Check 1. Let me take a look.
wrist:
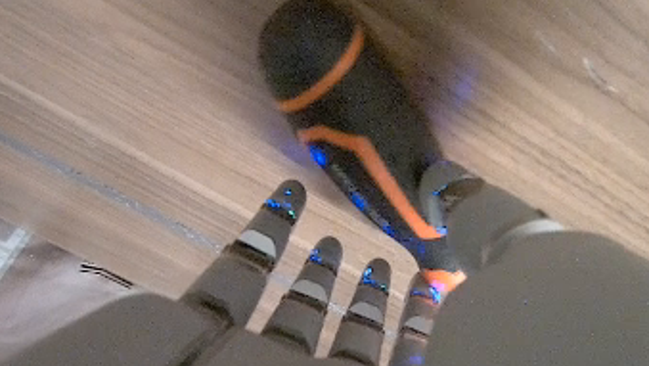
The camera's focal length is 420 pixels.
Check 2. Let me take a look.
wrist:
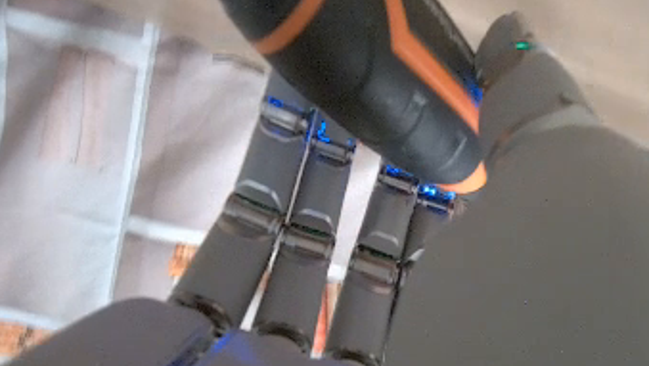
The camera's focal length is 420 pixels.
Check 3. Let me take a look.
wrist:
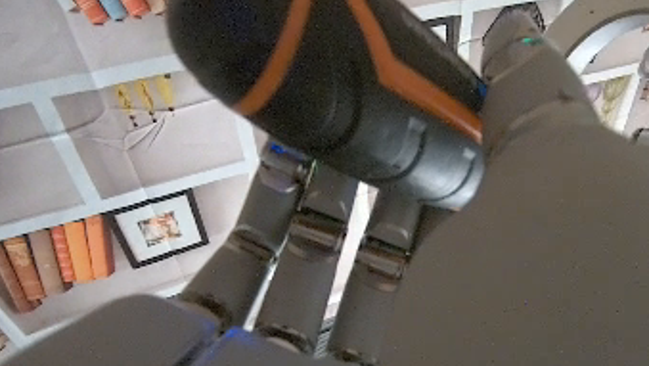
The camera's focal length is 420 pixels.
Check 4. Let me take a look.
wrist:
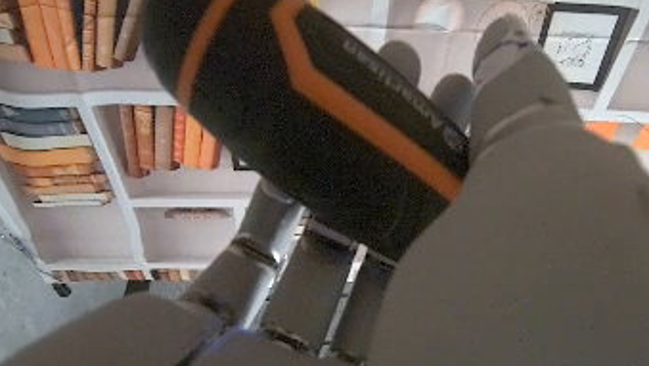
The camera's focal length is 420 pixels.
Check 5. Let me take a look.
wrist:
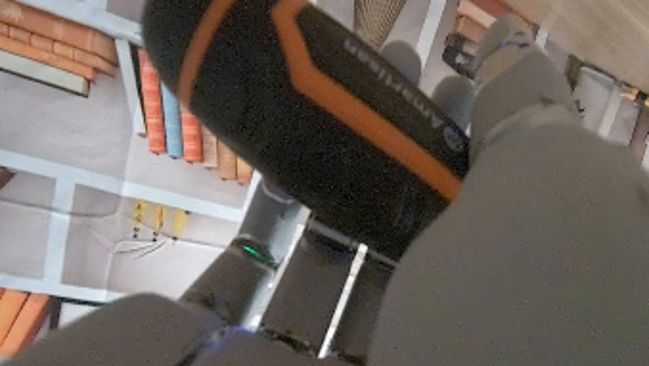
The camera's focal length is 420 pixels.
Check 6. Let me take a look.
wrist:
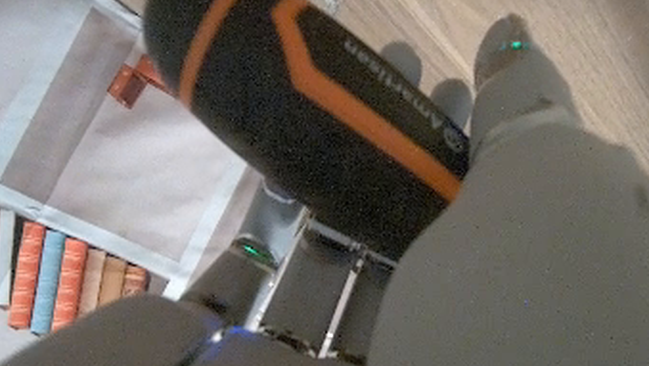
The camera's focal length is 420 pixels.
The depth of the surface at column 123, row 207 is 467 millimeters.
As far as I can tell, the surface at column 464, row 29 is 229 millimeters from the camera.
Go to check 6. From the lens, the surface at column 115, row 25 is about 469 millimeters away.
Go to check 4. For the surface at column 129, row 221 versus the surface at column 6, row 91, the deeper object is the surface at column 129, row 221.
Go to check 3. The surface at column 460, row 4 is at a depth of 586 millimeters.
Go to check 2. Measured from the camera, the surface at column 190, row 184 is 565 millimeters away.
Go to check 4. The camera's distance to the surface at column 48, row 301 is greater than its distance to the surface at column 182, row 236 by 308 millimeters.
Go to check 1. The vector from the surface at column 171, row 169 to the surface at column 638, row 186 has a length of 250 millimeters.
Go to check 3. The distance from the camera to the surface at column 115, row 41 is 476 millimeters.
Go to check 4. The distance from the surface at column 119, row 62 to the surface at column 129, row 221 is 245 millimeters.
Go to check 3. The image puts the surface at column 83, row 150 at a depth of 512 millimeters.
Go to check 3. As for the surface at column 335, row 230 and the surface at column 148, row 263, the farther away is the surface at column 148, row 263.
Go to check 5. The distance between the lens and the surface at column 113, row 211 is 509 millimeters.
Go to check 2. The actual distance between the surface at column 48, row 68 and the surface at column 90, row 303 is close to 271 millimeters.
